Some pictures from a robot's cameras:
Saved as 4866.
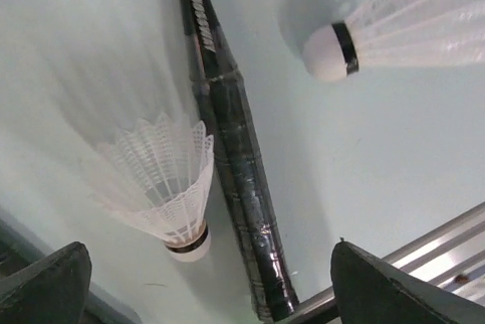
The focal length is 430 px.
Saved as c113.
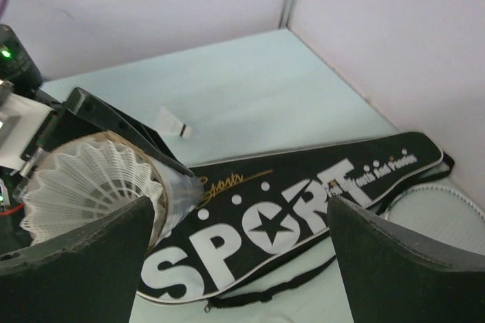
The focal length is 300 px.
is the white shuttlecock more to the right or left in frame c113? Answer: left
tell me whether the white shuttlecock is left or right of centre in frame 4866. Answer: left
